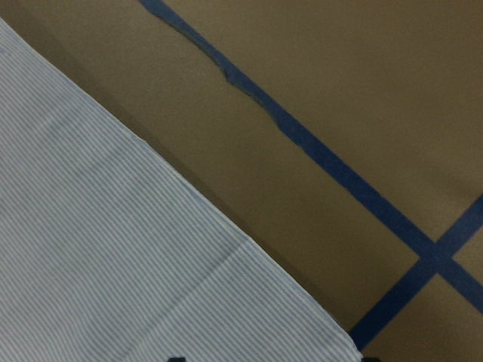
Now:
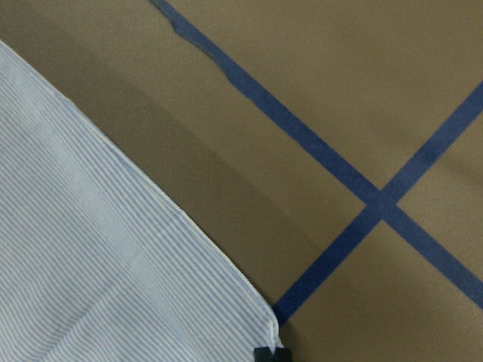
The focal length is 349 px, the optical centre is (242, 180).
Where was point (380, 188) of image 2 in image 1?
[435, 240]
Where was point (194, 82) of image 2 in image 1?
[244, 129]
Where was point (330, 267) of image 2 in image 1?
[383, 321]
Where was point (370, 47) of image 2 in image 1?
[421, 98]
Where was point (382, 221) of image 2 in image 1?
[437, 274]
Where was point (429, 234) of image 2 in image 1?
out of view
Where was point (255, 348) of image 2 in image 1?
out of view
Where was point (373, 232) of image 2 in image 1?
[428, 286]
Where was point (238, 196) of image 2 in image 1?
[286, 243]
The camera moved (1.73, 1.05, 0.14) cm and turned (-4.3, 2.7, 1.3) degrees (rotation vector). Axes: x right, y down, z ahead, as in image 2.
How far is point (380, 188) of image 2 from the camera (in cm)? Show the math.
In image 1: (435, 240)
Lens distortion: small
Corrected for the turn = (435, 240) rotated by (4.3, -2.7, -1.3) degrees = (413, 208)
Shift in x = 413 - 380 = 33 px
Pixels from centre = 413 - 242 = 171 px
Depth = (focal length · move right - pixels from centre · move ahead) / shift = (349 · 1.73 - 171 · 0.14) / 33 = (603.77 - 23.94) / 33 = 579.83 / 33 = 17.6 cm
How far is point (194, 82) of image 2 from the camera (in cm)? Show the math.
In image 1: (244, 129)
Lens distortion: small
Corrected for the turn = (244, 129) rotated by (4.3, -2.7, -1.3) degrees = (226, 102)
Shift in x = 226 - 194 = 32 px
Pixels from centre = 226 - 242 = -16 px
Depth = (focal length · move right - pixels from centre · move ahead) / shift = (349 · 1.73 - (-16) · 0.14) / 32 = (603.77 - (-2.24)) / 32 = 606.01 / 32 = 18.9 cm
